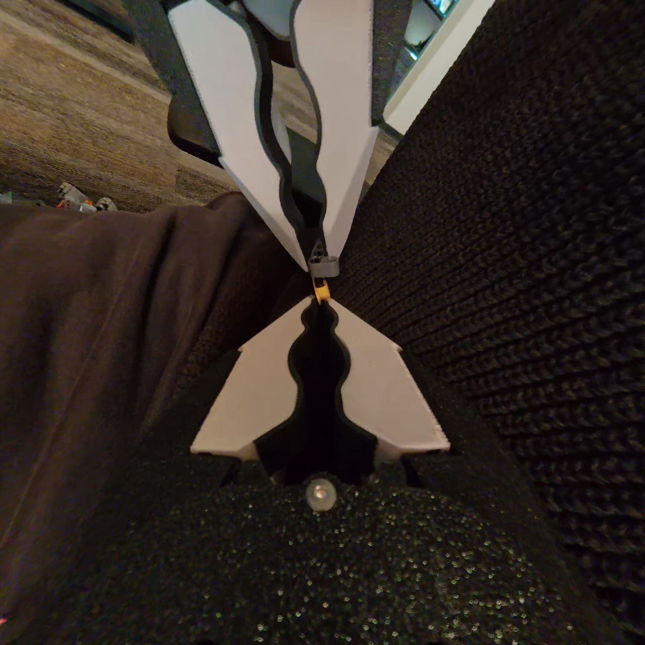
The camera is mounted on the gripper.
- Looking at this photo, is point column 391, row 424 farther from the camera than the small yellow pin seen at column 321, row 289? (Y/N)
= N
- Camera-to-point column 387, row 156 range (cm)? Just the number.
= 232
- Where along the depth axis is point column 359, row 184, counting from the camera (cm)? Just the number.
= 12
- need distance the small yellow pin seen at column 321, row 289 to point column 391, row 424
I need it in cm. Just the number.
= 9
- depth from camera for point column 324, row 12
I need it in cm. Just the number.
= 8
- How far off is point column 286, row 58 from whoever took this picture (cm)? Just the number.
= 13
